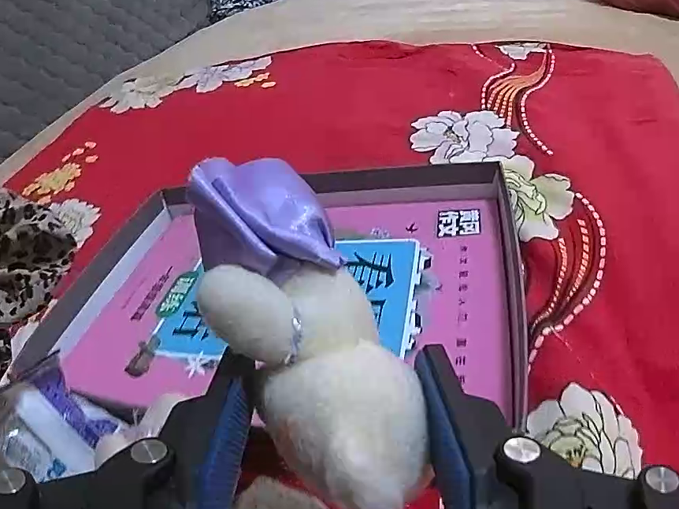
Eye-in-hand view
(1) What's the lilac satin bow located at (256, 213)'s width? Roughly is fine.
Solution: ~3 centimeters.
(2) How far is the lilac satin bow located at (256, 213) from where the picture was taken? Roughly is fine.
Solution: ~11 centimeters.
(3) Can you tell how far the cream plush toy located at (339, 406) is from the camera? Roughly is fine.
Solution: ~9 centimeters.
